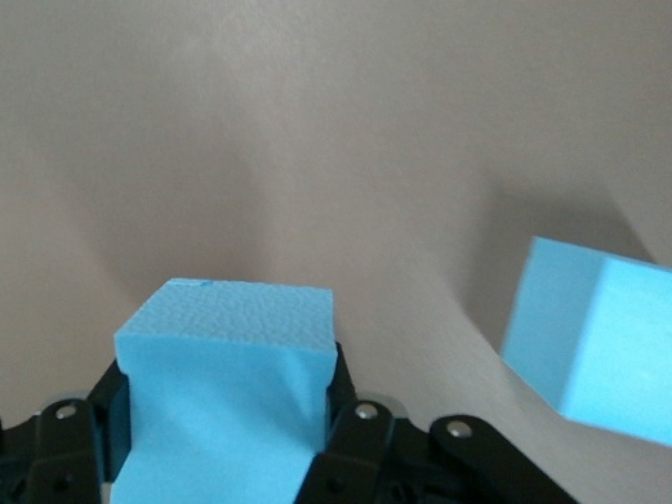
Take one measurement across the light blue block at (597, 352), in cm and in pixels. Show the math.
Actual span ≈ 6.2 cm
Endpoints: (580, 422), (621, 258)
Span in pixels = √((621 − 580)² + (422 − 258)²) = 169 px
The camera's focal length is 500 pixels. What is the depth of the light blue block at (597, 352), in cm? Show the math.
Distance = focal length × actual span / span in pixels = 500 × 6.2 / 169 = 18.3 cm
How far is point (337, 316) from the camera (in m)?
0.244
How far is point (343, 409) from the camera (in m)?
0.116
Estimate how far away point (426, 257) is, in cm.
23.9
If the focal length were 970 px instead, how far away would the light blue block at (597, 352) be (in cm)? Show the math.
Distance = focal length × actual span / span in pixels = 970 × 6.2 / 169 = 35.6 cm
